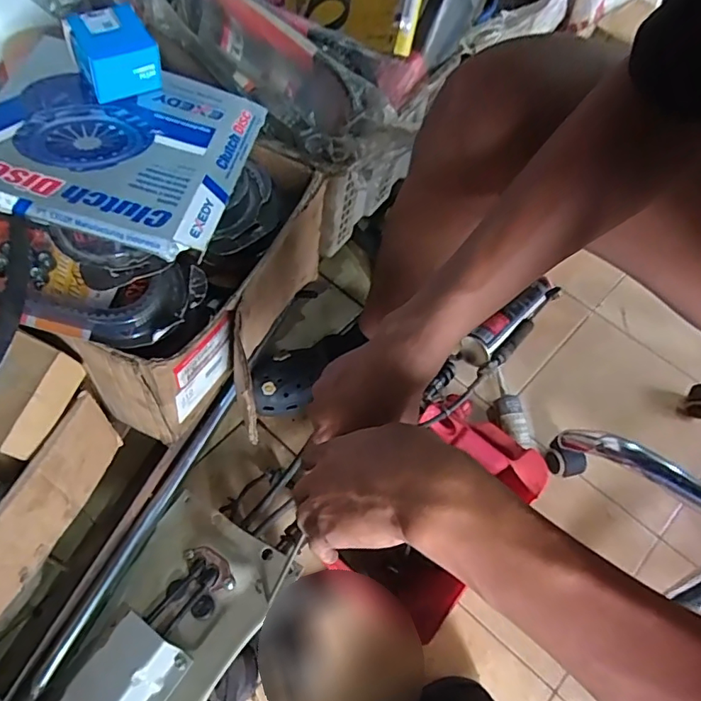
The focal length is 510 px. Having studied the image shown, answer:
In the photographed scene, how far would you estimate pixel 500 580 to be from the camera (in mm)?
241

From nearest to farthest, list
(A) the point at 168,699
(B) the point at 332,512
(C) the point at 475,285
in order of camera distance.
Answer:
(B) the point at 332,512
(C) the point at 475,285
(A) the point at 168,699

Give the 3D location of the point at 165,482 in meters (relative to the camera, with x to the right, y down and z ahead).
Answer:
(-0.265, 0.190, 0.681)

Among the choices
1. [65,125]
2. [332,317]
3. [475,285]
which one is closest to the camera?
[475,285]

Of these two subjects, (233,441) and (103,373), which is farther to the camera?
(233,441)

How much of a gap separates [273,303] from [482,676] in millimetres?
605

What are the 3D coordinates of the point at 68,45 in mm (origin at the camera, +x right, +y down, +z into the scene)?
(-329, -345, 610)

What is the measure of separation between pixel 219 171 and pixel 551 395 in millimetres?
709

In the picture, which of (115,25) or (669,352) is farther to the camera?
(669,352)

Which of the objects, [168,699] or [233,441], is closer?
[168,699]

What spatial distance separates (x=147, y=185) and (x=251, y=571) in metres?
0.458

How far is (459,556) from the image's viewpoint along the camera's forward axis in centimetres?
25.1

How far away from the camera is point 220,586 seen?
58.2 centimetres

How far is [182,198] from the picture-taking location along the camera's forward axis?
55.3cm

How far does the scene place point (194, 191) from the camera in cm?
56.2

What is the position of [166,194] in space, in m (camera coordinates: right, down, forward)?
(-0.199, -0.161, 0.554)

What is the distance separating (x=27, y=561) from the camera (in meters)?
0.530

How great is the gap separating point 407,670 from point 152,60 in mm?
852

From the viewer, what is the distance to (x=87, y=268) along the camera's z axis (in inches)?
21.27

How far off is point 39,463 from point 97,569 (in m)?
0.174

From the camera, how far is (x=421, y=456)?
288 mm

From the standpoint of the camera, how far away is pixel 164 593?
1.927 feet

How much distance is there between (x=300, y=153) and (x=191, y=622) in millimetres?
614
